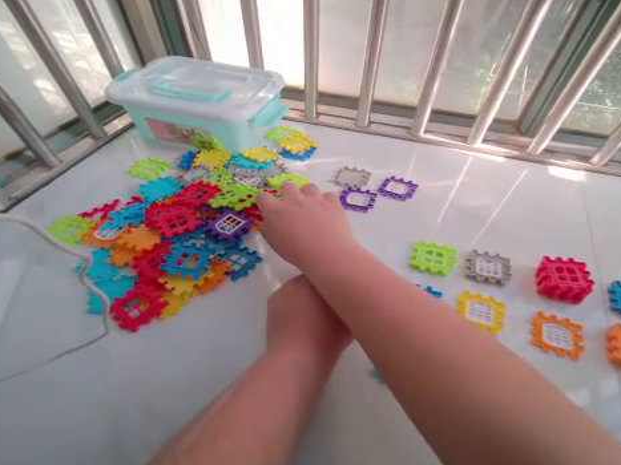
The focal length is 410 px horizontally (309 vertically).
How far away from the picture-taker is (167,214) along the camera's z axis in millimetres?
560

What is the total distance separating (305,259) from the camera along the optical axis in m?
0.434

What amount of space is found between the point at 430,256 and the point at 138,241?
36.3 cm

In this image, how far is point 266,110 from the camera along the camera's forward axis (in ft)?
1.992

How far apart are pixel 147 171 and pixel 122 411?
39.5 cm

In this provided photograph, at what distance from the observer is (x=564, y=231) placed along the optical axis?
57.8cm

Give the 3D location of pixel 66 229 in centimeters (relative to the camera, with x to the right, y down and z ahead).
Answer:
(-31.7, -1.1, 57.1)

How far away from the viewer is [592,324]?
0.477 m

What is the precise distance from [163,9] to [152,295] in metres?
0.635

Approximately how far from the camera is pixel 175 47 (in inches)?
28.86

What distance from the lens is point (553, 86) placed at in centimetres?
57.4

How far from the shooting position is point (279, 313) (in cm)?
44.9

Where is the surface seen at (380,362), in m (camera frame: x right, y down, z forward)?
(0.056, 0.129, 0.353)

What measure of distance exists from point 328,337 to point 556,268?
28.4 centimetres

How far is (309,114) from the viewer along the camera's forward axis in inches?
27.86

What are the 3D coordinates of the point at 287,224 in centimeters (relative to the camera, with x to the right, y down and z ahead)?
(-2.3, -1.4, 45.0)
